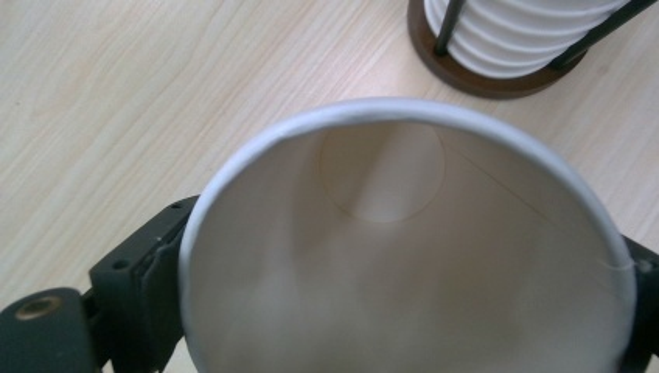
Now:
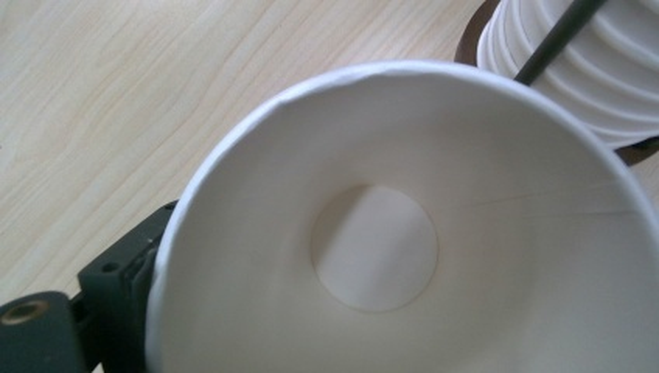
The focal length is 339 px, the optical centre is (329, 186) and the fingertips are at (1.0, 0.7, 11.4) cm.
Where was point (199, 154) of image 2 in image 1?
[196, 99]
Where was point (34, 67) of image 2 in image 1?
[41, 31]
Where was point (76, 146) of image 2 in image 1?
[87, 99]
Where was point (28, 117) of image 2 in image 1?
[41, 75]
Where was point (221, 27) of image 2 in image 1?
out of view
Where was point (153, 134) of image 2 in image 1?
[153, 84]
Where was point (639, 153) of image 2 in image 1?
[556, 72]
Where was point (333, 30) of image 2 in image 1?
out of view
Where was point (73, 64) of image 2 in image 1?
[76, 27]
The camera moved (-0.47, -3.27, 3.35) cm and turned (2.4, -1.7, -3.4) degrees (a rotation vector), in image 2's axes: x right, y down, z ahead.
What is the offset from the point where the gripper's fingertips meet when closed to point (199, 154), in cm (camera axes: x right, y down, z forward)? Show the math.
Match in image 1: (196, 99)
Lens distortion: small
Corrected for the turn = (196, 99) rotated by (-2.4, 1.7, 3.4) degrees = (214, 108)
Shift in y = 108 - 154 = -46 px
Pixels from centre = 108 - 186 = -78 px
Depth = (focal length * move down - pixels from centre * move ahead) / shift = (339 * (-3.27) - (-78) * 3.35) / (-46) = (-1108.53 - (-261.3)) / (-46) = -847.23 / (-46) = 18.4 cm
Right of the camera = (x - centre x) * depth / focal length = (199 - 329) * 18.4 / 339 = -7.1 cm
Down from the camera = (y - centre y) * depth / focal length = (154 - 186) * 18.4 / 339 = -1.7 cm
From the fingertips = (right, down, depth) - fingertips = (-7.1, -1.7, 18.4) - (1.0, 0.7, 11.4) = (-8.1, -2.4, 7.0) cm
Between the fingers? no
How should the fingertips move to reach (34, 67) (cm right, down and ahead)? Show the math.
Match in image 1: (41, 31)
Lens distortion: small
Corrected for the turn = (41, 31) rotated by (-2.4, 1.7, 3.4) degrees = (72, 36)
Shift in x = 72 - 34 = 38 px
Pixels from centre = 72 - 329 = -257 px
Depth = (focal length * move right - pixels from centre * move ahead) / shift = (339 * (-0.47) - (-257) * 3.35) / 38 = (-159.33 - (-860.95)) / 38 = 701.62 / 38 = 18.5 cm
Right of the camera ≈ -16.3 cm
Down from the camera ≈ -6.6 cm
From the fingertips = (right, down, depth) - fingertips = (-16.3, -6.6, 18.5) - (1.0, 0.7, 11.4) = (-17.3, -7.3, 7.1) cm
Between the fingers? no
